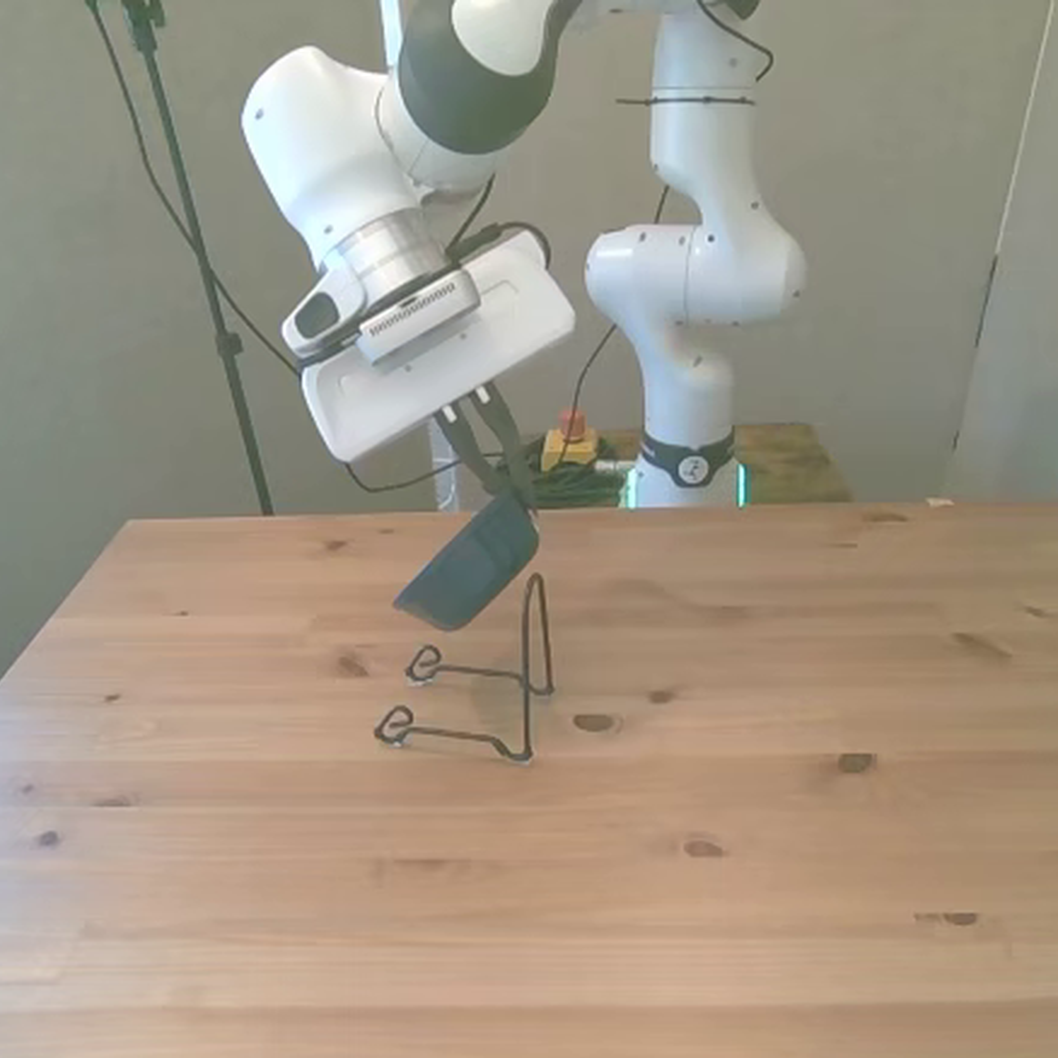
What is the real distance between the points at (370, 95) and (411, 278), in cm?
14.9
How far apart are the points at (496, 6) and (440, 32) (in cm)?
4.3
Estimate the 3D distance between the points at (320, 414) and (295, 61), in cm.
23.2
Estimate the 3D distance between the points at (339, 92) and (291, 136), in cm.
4.8
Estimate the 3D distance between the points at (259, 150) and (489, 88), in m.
0.166
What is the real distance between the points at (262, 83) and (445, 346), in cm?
20.6
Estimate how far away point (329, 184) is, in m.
0.629
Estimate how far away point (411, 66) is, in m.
0.592
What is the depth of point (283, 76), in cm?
62.4
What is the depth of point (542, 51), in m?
0.612
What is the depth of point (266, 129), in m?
0.629
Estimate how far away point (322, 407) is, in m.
0.664
